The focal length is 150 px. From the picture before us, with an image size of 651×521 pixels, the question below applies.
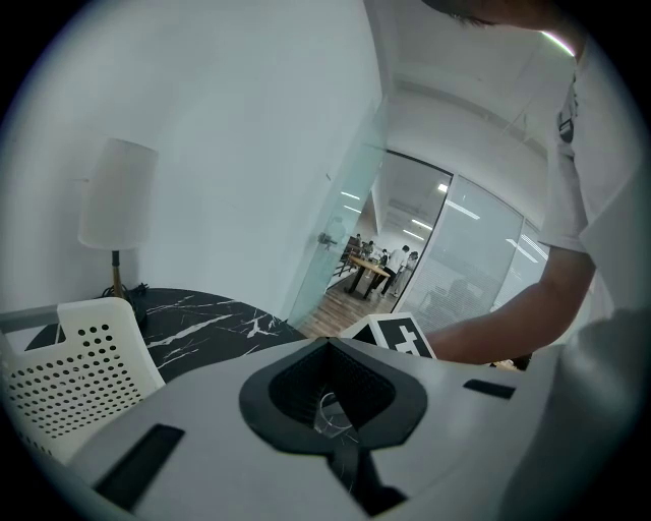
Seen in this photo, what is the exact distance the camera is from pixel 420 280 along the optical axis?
1.573 meters

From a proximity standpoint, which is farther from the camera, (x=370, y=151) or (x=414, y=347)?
(x=370, y=151)

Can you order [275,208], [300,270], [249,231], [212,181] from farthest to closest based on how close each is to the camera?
[300,270], [275,208], [249,231], [212,181]

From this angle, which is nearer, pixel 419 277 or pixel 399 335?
pixel 399 335

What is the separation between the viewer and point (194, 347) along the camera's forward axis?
264mm

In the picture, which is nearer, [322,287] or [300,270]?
[300,270]

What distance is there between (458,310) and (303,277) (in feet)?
5.971

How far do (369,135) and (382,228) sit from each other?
2.408 m

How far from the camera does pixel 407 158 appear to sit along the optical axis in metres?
1.484

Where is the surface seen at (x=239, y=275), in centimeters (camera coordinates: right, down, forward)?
(-39.9, 6.3, 65.6)

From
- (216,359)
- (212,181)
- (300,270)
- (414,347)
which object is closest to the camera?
(414,347)

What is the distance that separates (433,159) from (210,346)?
2297 mm

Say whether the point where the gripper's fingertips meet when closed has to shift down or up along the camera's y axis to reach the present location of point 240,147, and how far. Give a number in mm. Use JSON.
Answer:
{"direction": "up", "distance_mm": 439}

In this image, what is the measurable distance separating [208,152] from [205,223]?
0.225 m

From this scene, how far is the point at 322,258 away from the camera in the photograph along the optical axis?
4.123 feet

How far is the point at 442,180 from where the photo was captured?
4.710ft

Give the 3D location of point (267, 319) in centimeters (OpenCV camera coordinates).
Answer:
(-20.2, 19.8, 49.2)

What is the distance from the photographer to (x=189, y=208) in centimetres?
35.8

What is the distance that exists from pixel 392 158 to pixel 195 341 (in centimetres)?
233.9

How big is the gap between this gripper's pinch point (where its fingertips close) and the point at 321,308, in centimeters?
220.0

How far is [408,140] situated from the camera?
140.1cm

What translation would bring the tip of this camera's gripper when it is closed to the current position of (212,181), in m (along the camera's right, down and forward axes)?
(-0.364, -0.305, 0.274)

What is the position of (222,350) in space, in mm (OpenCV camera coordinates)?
(-252, 217, 301)

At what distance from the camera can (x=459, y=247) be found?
136.0 centimetres

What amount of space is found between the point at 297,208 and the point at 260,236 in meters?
0.279

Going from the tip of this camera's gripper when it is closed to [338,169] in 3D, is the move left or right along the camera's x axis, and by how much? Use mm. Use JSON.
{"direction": "right", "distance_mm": 84}

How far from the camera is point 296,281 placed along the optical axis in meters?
1.149
